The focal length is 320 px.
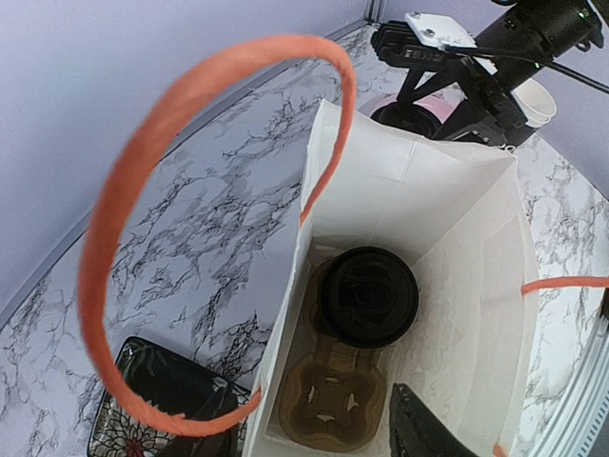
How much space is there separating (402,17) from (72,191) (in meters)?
0.756

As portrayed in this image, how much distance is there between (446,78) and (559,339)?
40.0 centimetres

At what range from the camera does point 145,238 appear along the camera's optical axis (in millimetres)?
411

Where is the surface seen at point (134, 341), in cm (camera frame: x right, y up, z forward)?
(-21.1, -12.7, 33.2)

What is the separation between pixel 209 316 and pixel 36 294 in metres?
0.304

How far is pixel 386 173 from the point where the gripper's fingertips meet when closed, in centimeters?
14.4

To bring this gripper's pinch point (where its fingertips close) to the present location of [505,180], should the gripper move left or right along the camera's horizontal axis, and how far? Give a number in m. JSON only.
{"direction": "right", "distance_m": 0.108}

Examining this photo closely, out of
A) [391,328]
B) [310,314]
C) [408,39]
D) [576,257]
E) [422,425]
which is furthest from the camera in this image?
[576,257]

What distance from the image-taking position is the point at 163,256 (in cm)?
40.2

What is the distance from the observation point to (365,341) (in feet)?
0.810

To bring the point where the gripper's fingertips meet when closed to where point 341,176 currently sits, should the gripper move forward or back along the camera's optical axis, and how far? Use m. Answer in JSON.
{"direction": "forward", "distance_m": 0.113}

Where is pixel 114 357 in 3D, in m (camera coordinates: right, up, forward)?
(-0.256, -0.160, 0.346)

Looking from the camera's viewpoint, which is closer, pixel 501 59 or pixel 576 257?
pixel 501 59

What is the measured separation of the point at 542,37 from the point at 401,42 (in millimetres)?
125

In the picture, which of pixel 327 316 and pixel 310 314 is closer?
pixel 327 316

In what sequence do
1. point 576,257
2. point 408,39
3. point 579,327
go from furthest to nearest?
1. point 576,257
2. point 579,327
3. point 408,39

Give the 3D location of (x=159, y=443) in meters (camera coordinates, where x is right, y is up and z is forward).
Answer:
(-0.182, -0.250, 0.302)

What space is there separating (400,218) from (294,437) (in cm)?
24.7

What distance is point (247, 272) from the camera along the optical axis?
397mm

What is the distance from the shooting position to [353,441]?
0.950ft

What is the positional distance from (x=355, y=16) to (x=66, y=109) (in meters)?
0.626

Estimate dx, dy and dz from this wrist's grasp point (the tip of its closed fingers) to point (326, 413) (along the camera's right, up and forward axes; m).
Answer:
(0.016, -0.135, 0.211)

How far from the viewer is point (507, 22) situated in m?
0.189

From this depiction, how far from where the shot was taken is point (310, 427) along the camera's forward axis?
0.973 ft

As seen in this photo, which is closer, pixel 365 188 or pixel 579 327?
pixel 365 188

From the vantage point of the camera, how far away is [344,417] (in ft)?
0.991

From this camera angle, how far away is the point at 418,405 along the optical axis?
76 mm
